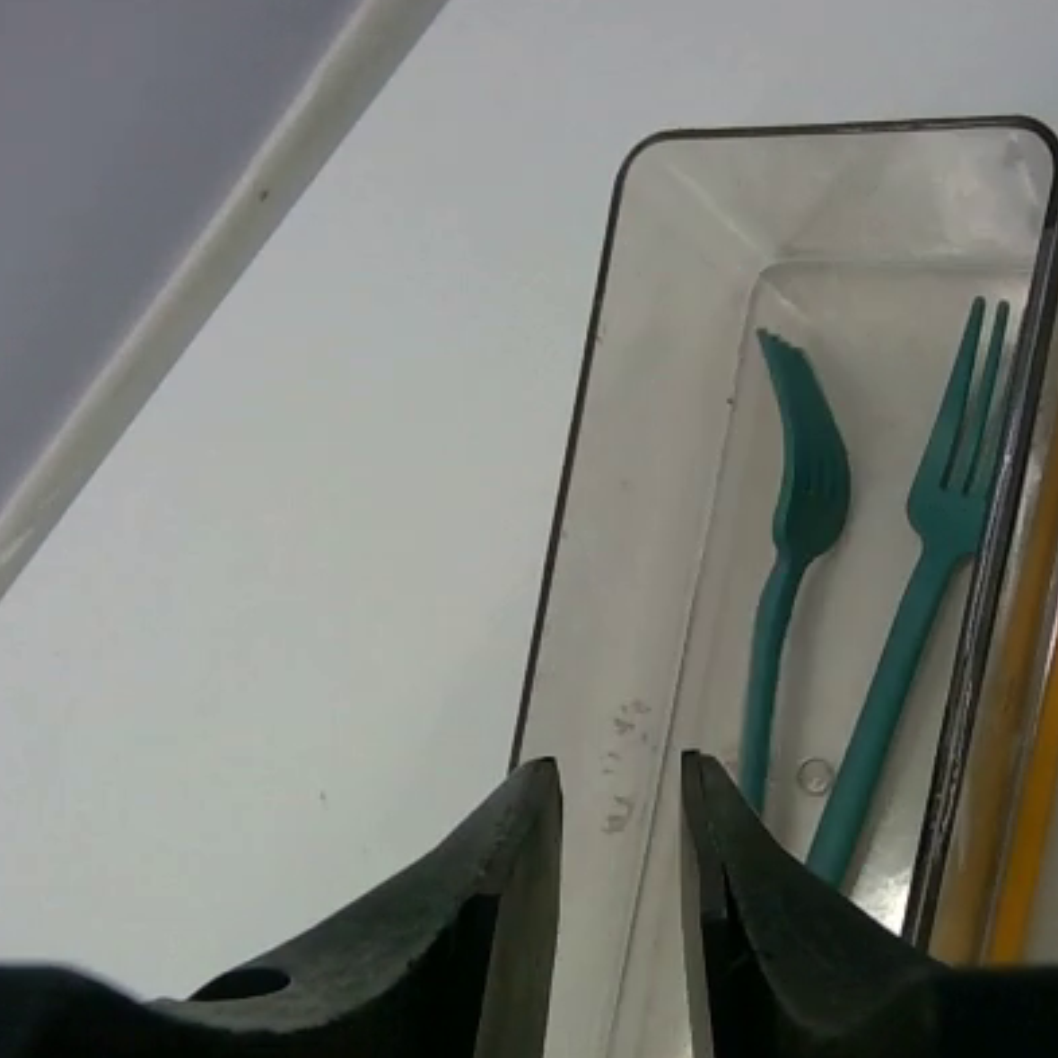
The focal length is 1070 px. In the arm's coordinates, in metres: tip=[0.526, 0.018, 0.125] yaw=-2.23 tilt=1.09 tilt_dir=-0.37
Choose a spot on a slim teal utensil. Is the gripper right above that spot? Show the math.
Slim teal utensil: pixel (959, 464)
Where the gripper would land: (832, 784)
Gap right in the image ~ 0.031 m
Gap up in the image ~ 0.063 m
Image right, in the arm's axes = (cos(yaw), sin(yaw)) = (cos(-2.23), sin(-2.23)) = (-0.612, -0.790)
Image up, in the arm's axes = (-sin(yaw), cos(yaw)) = (0.790, -0.612)
Move = gap right * image right + gap up * image up = 0.031 * (-0.612, -0.790) + 0.063 * (0.790, -0.612) = (0.031, -0.063) m
Target = tip + move = (0.526, 0.018) + (0.031, -0.063) = (0.557, -0.045) m
Distance to move = sqrt(0.031**2 + (-0.063)**2) = 0.070 m
Lined up (within 0.02 m)? 0.070 >= 0.02, so no
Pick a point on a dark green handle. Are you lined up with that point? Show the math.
Dark green handle: pixel (900, 663)
Where the gripper would land: (832, 784)
Gap right in the image ~ 0.017 m
Gap up in the image ~ 0.024 m
Image right, in the arm's axes = (cos(yaw), sin(yaw)) = (cos(-2.23), sin(-2.23)) = (-0.612, -0.790)
Image up, in the arm's axes = (-sin(yaw), cos(yaw)) = (0.790, -0.612)
Move = gap right * image right + gap up * image up = 0.017 * (-0.612, -0.790) + 0.024 * (0.790, -0.612) = (0.009, -0.028) m
Target = tip + move = (0.526, 0.018) + (0.009, -0.028) = (0.535, -0.010) m
Distance to move = sqrt(0.009**2 + (-0.028)**2) = 0.029 m
Lined up (within 0.02 m)? 0.029 >= 0.02, so no
